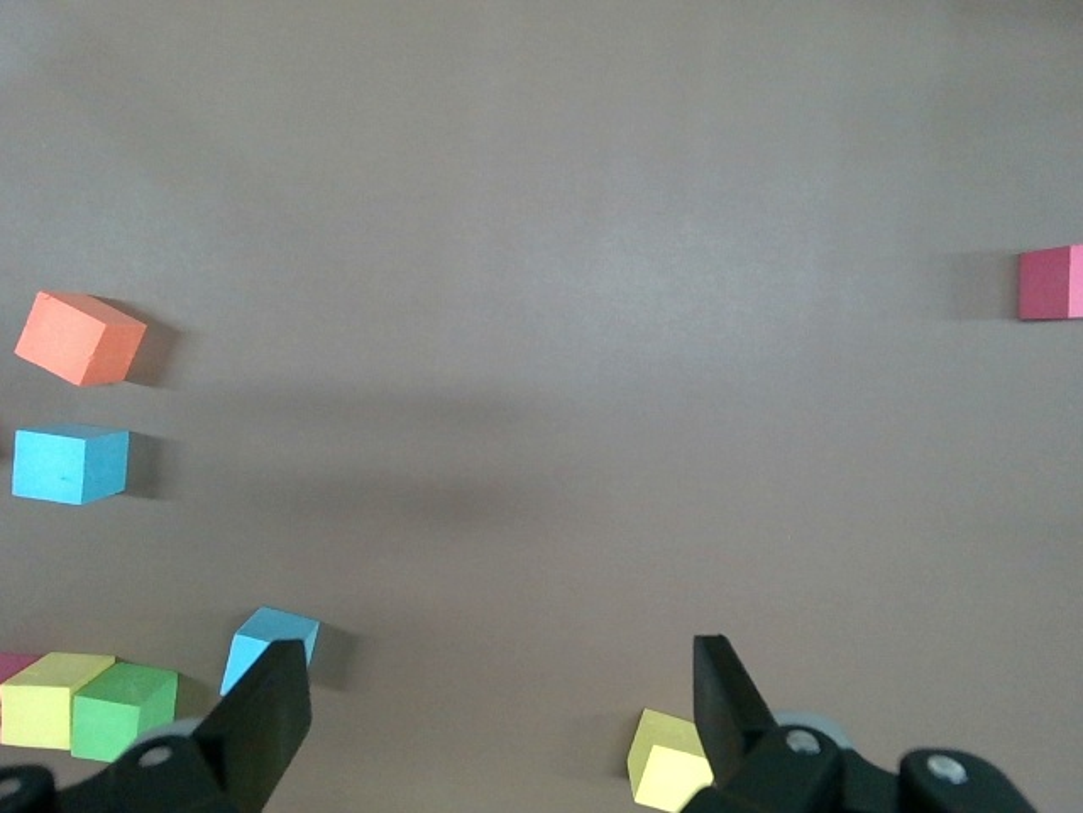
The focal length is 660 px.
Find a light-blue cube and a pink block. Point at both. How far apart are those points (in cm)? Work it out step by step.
Light-blue cube: pixel (73, 464), depth ≈ 56.0 cm
Pink block: pixel (1051, 271), depth ≈ 55.1 cm
Offset across the image ≈ 85.3 cm
Depth offset = 56.0 − 55.1 = 0.9 cm
Distance = √(offset across the image² + depth offset²) = √(85.3² + 0.9²) = 85.3 cm
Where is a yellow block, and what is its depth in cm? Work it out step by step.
Location: (36, 698)
Edges: (52, 748), (58, 652)
Size in the image = √((58 − 52)² + (748 − 652)²) = 96 px
True size ≈ 8.5 cm
Distance = focal length × true size ÷ size in the image = 660 × 8.5 ÷ 96 = 58.4 cm
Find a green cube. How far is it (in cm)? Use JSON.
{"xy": [129, 698], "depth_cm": 59.4}
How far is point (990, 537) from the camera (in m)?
0.616
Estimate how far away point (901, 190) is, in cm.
58.2
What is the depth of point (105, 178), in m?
0.592
